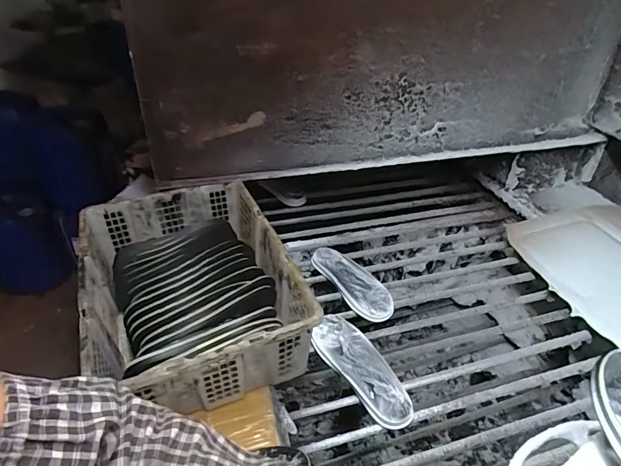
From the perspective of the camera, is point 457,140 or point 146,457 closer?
point 146,457

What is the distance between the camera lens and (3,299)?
1.735 metres

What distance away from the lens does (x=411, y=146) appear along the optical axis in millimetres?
1102

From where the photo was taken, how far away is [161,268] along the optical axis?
0.854m

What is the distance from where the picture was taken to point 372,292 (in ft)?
3.113

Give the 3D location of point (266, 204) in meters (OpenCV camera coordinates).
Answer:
(-0.144, -0.093, 1.325)

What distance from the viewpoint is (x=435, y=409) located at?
2.445ft

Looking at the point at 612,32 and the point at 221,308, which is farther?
the point at 612,32

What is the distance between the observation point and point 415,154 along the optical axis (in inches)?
44.00

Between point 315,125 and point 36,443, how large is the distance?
0.845 metres

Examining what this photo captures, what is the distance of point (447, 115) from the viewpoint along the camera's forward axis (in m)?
1.085

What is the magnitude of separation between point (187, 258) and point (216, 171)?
0.773 ft

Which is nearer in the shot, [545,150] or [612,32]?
[612,32]

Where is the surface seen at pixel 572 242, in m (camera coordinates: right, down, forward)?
(0.699, 0.025, 1.082)

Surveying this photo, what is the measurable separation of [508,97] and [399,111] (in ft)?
1.068

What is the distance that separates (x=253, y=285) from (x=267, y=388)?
0.612 feet

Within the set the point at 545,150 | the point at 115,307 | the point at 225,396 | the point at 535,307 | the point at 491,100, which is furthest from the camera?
the point at 545,150

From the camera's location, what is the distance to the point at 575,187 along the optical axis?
4.365 feet

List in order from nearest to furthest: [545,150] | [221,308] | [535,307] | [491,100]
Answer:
[221,308]
[535,307]
[491,100]
[545,150]

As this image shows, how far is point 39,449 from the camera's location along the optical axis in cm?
26.2

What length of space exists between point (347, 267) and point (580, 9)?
868 mm

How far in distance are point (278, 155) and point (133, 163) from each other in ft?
2.026

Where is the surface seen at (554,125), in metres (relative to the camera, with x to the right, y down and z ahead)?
(0.735, -0.325, 1.217)
